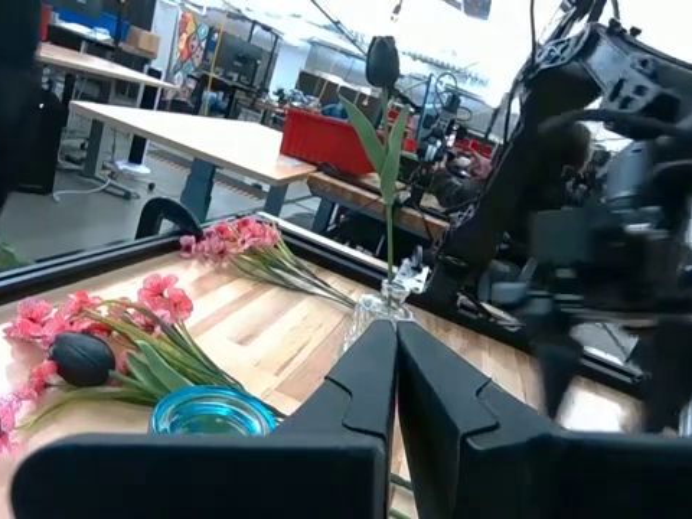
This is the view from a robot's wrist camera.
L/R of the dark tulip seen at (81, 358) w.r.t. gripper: Left
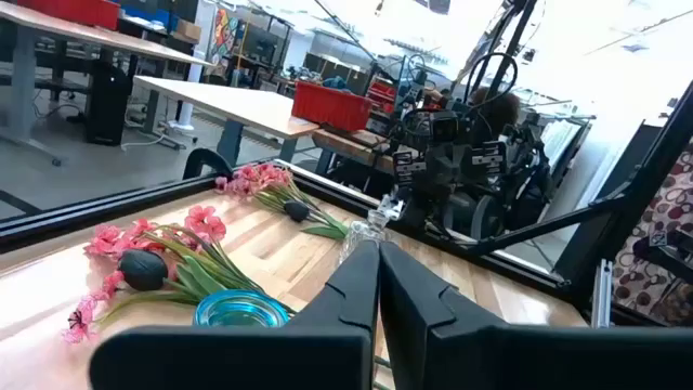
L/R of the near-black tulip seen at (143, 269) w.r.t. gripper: Left
